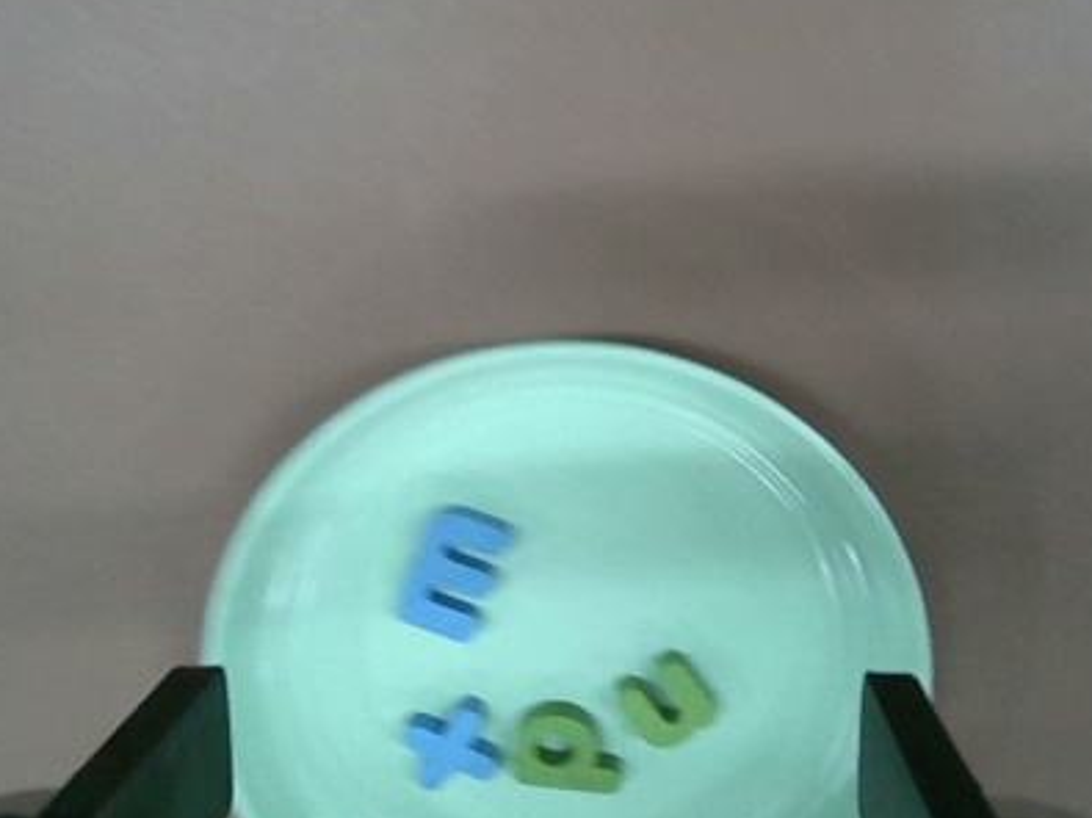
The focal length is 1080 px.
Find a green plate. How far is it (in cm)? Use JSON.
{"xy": [686, 520], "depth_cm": 30.9}
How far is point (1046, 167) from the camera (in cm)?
29.6
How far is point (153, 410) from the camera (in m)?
0.30
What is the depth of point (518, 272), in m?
0.30
